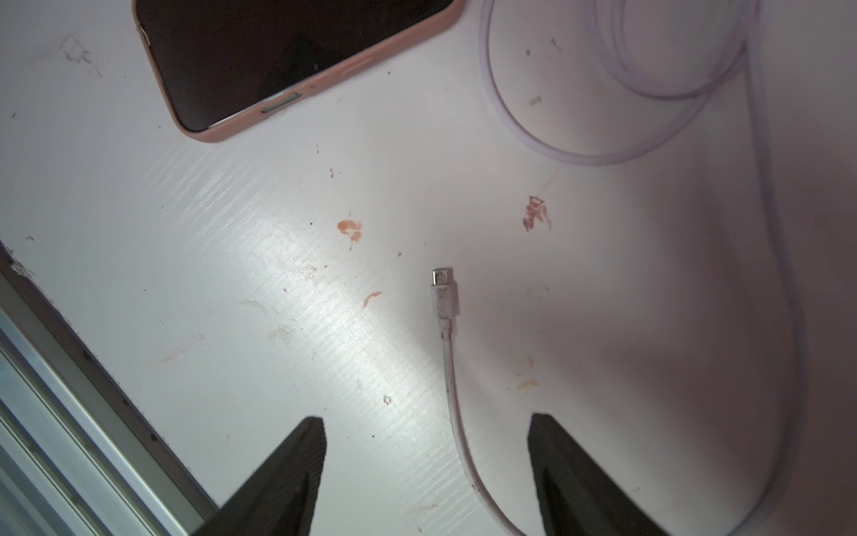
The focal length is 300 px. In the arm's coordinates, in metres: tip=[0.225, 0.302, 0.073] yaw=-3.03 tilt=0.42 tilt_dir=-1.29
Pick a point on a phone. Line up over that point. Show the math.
Phone: at (239, 56)
Going straight down, the gripper lands at: (433, 360)
Gap right in the image ≈ -0.095 m
Gap up in the image ≈ 0.141 m
Image right, in the arm's axes = (cos(yaw), sin(yaw)) = (cos(-3.03), sin(-3.03)) = (-0.994, -0.111)
Image up, in the arm's axes = (-sin(yaw), cos(yaw)) = (0.111, -0.994)
Move = gap right × image right + gap up × image up = -0.095 × (-0.994, -0.111) + 0.141 × (0.111, -0.994) = (0.110, -0.130) m
New position = tip + move = (0.225, 0.302) + (0.110, -0.130) = (0.335, 0.172) m
Length of the move = √(0.110² + (-0.130)²) = 0.170 m
Lined up already (within 0.02 m)? 0.170 ≥ 0.02, so no
